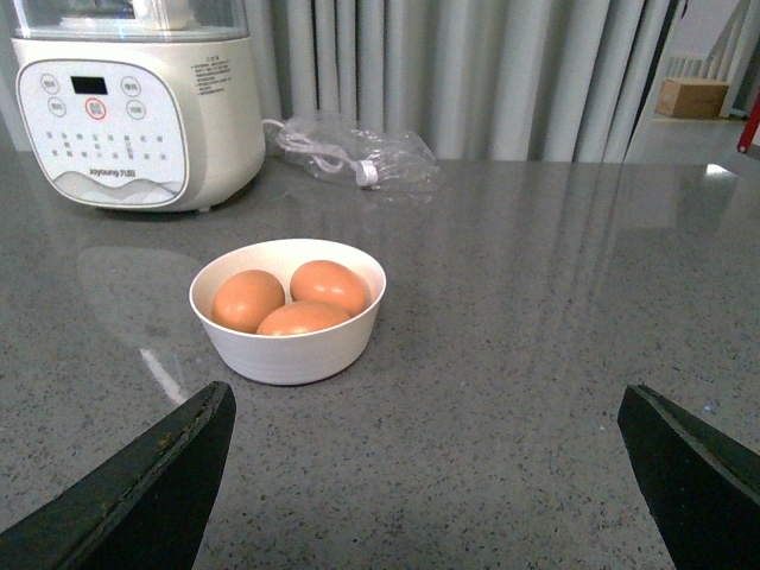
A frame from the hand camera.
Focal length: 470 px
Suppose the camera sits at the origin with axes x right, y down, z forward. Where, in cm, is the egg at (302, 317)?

(-4.4, 1.5, 26.4)

